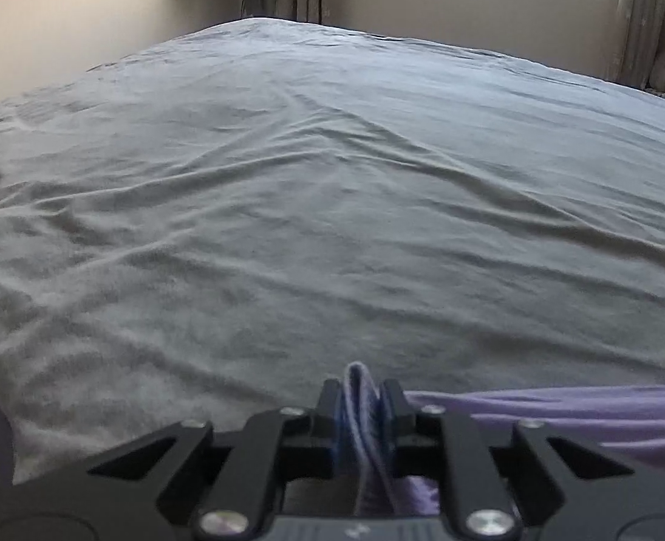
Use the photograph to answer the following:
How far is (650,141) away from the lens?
20.03 inches

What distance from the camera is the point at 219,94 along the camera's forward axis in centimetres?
52.4

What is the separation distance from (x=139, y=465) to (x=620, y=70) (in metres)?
2.213

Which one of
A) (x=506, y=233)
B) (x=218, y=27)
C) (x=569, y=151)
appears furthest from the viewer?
(x=218, y=27)

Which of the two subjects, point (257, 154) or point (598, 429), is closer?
point (598, 429)

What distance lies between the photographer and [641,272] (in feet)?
0.763

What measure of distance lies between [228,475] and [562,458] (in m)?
0.065

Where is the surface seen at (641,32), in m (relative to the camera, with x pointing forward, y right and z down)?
(1.463, 1.351, -1.077)

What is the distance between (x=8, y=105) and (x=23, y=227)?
1.568 feet

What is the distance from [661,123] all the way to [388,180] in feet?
2.271

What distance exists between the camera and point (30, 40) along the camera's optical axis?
1084 millimetres

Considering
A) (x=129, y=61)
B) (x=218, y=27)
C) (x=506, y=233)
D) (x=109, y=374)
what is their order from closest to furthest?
(x=109, y=374)
(x=506, y=233)
(x=129, y=61)
(x=218, y=27)

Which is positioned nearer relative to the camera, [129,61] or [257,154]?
[257,154]

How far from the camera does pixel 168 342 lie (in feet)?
0.579

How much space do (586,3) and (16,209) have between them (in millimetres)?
2273

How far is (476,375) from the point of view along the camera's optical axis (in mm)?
169

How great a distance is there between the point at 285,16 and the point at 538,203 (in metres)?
2.118

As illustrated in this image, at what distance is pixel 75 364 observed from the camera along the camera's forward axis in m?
0.162

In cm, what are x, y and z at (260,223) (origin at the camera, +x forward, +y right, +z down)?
(25.6, -4.1, -2.7)

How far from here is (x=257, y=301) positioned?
200mm

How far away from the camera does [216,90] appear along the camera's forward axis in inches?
21.17

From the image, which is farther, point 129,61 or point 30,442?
point 129,61

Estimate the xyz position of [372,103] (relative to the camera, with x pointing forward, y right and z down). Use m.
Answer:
(0.502, 0.045, -0.194)
